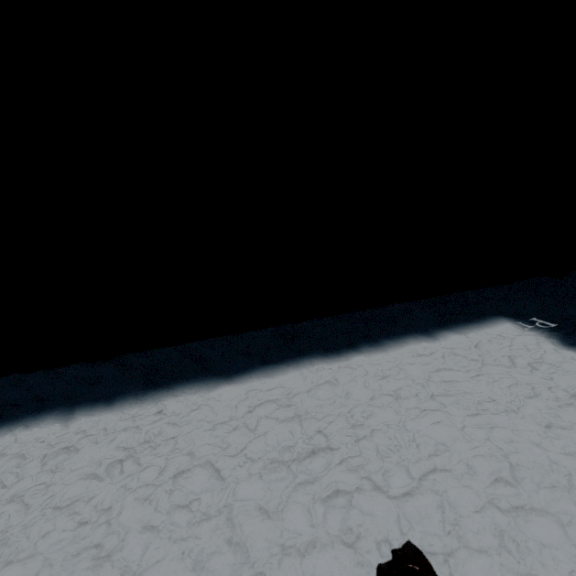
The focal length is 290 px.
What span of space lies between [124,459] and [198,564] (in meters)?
0.53

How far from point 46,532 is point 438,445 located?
3.71ft

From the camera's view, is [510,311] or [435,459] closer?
[435,459]

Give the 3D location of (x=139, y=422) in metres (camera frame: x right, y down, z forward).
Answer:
(-0.63, 0.57, 1.24)

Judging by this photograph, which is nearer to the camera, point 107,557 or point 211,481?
point 107,557

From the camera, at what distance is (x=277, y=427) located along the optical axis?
3.47 feet

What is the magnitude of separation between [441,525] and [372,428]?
1.10 feet

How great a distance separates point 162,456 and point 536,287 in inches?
111

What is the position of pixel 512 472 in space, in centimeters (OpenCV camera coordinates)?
(61, 50, 79)

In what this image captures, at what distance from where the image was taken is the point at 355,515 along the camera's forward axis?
722 millimetres

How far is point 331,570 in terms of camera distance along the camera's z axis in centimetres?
61

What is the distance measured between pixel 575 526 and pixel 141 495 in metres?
1.09

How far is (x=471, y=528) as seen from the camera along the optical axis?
669 millimetres

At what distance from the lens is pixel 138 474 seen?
37.1 inches

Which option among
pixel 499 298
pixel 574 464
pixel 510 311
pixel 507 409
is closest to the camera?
pixel 574 464

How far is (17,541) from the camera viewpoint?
76 cm

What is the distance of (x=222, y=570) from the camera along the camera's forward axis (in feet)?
2.07

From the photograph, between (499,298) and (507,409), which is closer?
(507,409)

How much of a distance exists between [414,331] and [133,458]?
1.57m

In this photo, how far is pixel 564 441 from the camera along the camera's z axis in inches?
33.8

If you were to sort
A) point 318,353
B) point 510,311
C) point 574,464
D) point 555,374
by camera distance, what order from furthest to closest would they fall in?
point 510,311 > point 318,353 > point 555,374 > point 574,464

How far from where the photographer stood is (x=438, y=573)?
613mm

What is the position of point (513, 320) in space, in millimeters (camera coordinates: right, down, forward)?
(1427, 217, 1848)
